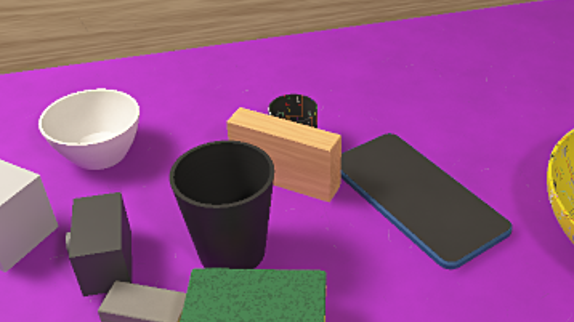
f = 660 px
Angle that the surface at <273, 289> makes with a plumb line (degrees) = 90
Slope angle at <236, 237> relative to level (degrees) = 82
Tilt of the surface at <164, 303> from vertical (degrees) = 90
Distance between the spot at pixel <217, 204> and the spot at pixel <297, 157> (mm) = 77
